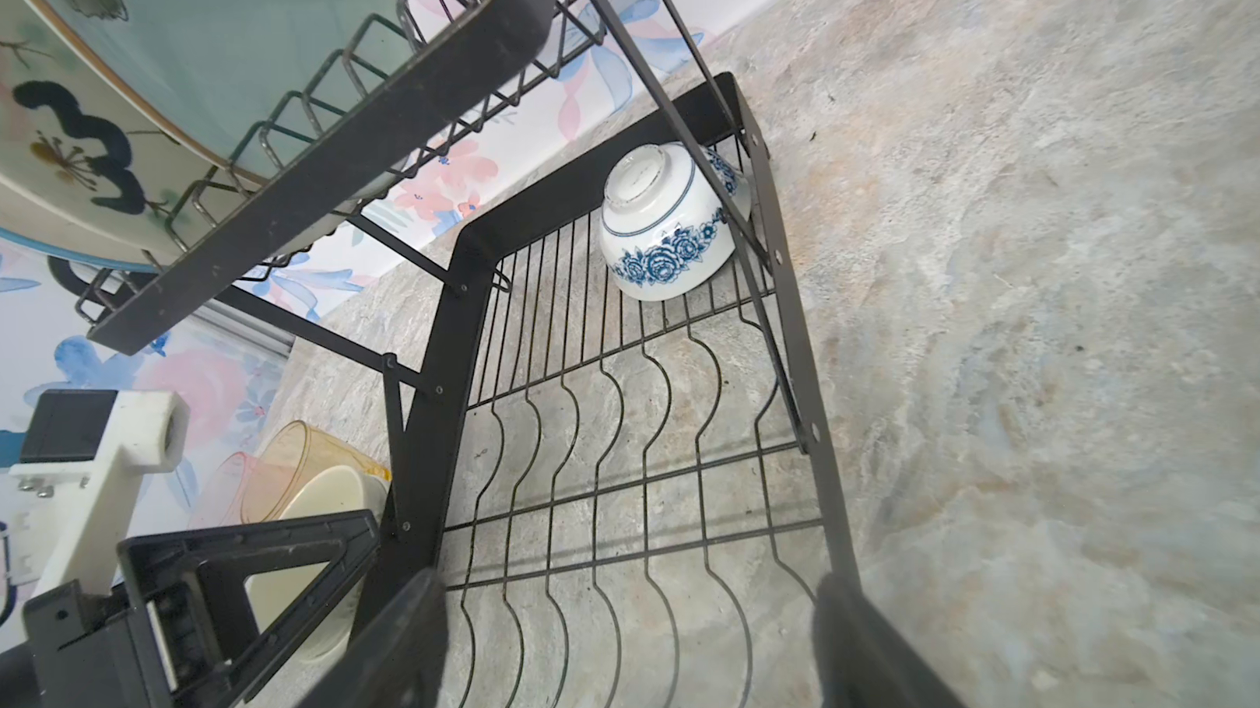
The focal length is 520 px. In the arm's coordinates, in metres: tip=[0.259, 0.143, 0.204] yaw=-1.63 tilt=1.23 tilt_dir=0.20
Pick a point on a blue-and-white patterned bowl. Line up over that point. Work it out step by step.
Blue-and-white patterned bowl: at (666, 229)
Where the gripper would land: (888, 684)
Error right in the picture ≈ -0.050 m
Error up in the picture ≈ 0.219 m
Picture right, in the arm's axes = (cos(yaw), sin(yaw)) = (cos(-1.63), sin(-1.63)) = (-0.059, -0.998)
Picture up, in the arm's axes = (-sin(yaw), cos(yaw)) = (0.998, -0.059)
Move = error right × picture right + error up × picture up = -0.050 × (-0.059, -0.998) + 0.219 × (0.998, -0.059) = (0.222, 0.037) m
Target = tip + move = (0.259, 0.143) + (0.222, 0.037) = (0.481, 0.180) m
Distance to move = √(0.222² + 0.037²) = 0.225 m
Lined up before the move (within 0.02 m)? 0.225 ≥ 0.02, so no
